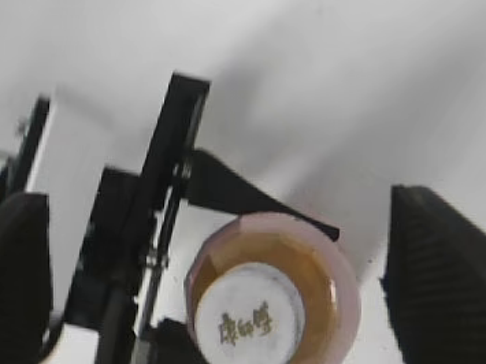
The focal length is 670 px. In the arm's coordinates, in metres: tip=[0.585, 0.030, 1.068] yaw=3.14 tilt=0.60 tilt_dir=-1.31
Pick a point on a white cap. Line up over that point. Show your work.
White cap: pixel (249, 315)
Where the gripper would land: (274, 218)
Gap right in the picture ≈ -0.003 m
Gap up in the picture ≈ -0.024 m
Picture right, in the arm's axes = (cos(yaw), sin(yaw)) = (cos(3.14), sin(3.14)) = (-1.000, 0.002)
Picture up, in the arm's axes = (-sin(yaw), cos(yaw)) = (-0.002, -1.000)
Move = gap right × picture right + gap up × picture up = -0.003 × (-1.000, 0.002) + (-0.024) × (-0.002, -1.000) = (0.003, 0.024) m
Goal = tip + move = (0.585, 0.030) + (0.003, 0.024) = (0.588, 0.054) m
Length of the move = √(0.003² + 0.024²) = 0.024 m
Lined up before the move (within 0.02 m)? 0.024 ≥ 0.02, so no
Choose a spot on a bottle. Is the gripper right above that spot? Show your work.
Bottle: pixel (271, 288)
Where the gripper would land: (274, 218)
Gap right in the picture ≈ 0.003 m
Gap up in the picture ≈ -0.017 m
Picture right, in the arm's axes = (cos(yaw), sin(yaw)) = (cos(3.14), sin(3.14)) = (-1.000, 0.002)
Picture up, in the arm's axes = (-sin(yaw), cos(yaw)) = (-0.002, -1.000)
Move = gap right × picture right + gap up × picture up = 0.003 × (-1.000, 0.002) + (-0.017) × (-0.002, -1.000) = (-0.003, 0.017) m
Goal = tip + move = (0.585, 0.030) + (-0.003, 0.017) = (0.582, 0.047) m
Length of the move = √((-0.003)² + 0.017²) = 0.017 m
Lined up (within 0.02 m)? 0.017 < 0.02, so yes
